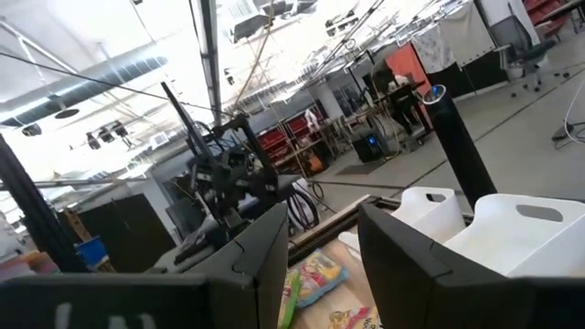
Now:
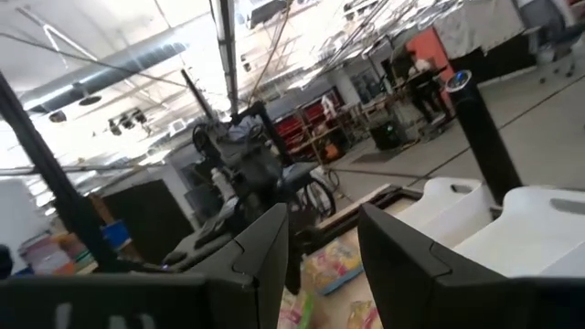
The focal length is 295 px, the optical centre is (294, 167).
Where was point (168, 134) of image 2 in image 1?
[150, 148]
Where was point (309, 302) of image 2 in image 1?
[289, 315]
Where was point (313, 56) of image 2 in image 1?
[296, 70]
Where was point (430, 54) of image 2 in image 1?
[408, 69]
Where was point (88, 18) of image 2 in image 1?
[67, 30]
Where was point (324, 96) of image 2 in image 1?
[308, 109]
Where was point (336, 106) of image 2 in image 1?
[320, 119]
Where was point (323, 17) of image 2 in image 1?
[305, 33]
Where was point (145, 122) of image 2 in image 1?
[126, 136]
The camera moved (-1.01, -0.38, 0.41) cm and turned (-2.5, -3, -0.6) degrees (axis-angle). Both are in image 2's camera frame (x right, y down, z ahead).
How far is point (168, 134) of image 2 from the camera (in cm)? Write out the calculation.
In image 1: (150, 148)
Lens distortion: small
Corrected for the turn = (150, 148) rotated by (2.5, 3, 0.6) degrees = (168, 134)
Disparity in x = 168 - 168 = 0 px, too small to triangulate
Depth by eye ≈ 524.5 cm
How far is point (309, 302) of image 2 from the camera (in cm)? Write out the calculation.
In image 1: (289, 315)
Lens distortion: small
Corrected for the turn = (289, 315) rotated by (2.5, 3, 0.6) degrees = (303, 299)
Disparity in x = 303 - 309 = -6 px, too small to triangulate
Depth by eye ≈ 52.2 cm
